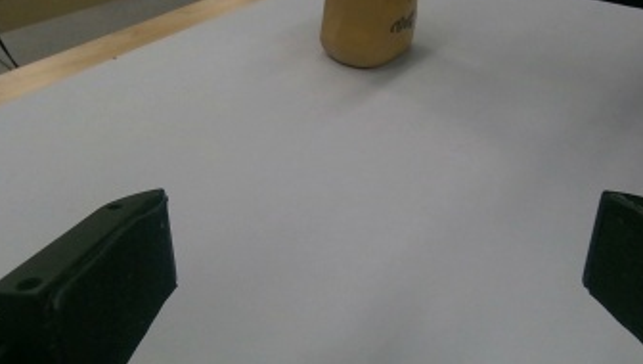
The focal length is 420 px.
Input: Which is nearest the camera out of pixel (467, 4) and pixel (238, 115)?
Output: pixel (238, 115)
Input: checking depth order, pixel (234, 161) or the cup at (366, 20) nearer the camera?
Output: pixel (234, 161)
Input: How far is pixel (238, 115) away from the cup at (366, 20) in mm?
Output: 123
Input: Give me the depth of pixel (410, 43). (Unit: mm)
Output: 360
